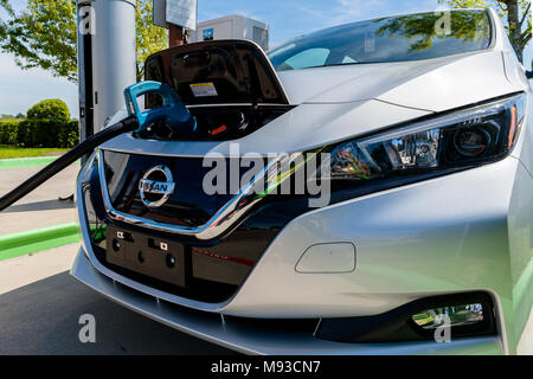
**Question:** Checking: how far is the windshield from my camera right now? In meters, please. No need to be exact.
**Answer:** 2.4 meters.

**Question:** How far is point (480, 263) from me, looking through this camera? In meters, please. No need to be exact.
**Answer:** 1.5 meters.

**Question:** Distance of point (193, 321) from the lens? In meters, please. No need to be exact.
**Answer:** 1.7 meters.

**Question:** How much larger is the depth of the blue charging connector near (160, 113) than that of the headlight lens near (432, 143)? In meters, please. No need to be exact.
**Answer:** 0.3 meters.

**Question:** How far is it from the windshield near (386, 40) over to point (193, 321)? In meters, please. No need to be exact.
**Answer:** 1.5 meters.

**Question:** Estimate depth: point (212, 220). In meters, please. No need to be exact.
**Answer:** 1.6 meters.

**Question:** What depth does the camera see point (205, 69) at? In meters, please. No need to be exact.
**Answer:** 1.9 meters.

